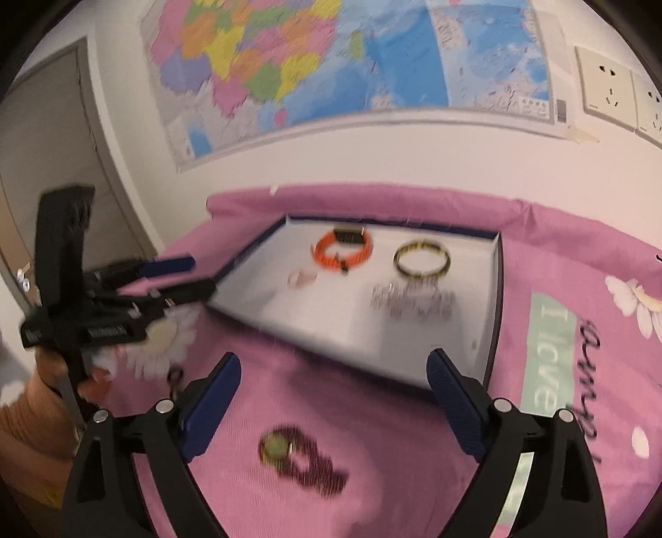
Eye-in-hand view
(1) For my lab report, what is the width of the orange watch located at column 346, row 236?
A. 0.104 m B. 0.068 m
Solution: B
